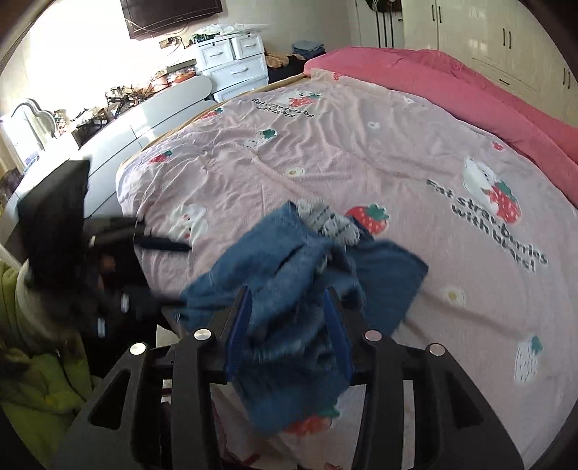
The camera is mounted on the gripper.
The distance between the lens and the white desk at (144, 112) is 95.5 centimeters.
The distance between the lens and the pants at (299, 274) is 16.4 centimeters.
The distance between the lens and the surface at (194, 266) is 27.8 centimeters.
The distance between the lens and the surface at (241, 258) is 20.0 centimeters.
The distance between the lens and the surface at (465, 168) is 30.1 centimeters.
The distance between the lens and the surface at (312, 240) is 18.4 centimeters.
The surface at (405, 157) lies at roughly 34.8 centimeters from the camera.
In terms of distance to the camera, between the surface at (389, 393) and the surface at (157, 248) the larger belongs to the surface at (157, 248).
